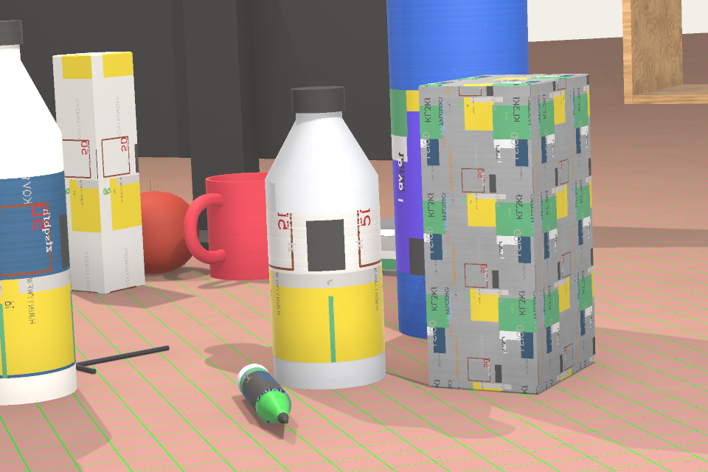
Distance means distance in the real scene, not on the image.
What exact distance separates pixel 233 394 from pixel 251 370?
0.033m

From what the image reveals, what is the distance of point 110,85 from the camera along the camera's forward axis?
4.563 feet

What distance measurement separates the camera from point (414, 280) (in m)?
1.177

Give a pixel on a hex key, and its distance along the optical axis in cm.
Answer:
(116, 357), 114.8 cm

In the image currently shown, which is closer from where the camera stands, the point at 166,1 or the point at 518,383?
the point at 518,383

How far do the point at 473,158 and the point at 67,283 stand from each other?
9.40 inches

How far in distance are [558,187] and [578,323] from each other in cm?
8.4

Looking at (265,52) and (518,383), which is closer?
(518,383)

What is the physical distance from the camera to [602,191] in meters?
1.919

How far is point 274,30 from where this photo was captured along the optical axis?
163.2cm

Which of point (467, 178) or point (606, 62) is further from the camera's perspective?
point (606, 62)

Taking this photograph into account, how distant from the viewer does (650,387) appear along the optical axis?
1015mm

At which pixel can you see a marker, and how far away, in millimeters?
(264,394), 964 millimeters

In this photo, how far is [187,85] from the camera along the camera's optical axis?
165.2 cm

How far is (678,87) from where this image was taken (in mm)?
3285

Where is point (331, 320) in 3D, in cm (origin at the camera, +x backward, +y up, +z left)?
(-103.8, -4.7, 1.2)

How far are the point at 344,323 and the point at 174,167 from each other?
1347 mm

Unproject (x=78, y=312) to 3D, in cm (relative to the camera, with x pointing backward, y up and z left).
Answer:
(-132.5, -5.4, 19.4)

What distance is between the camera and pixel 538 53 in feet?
17.096
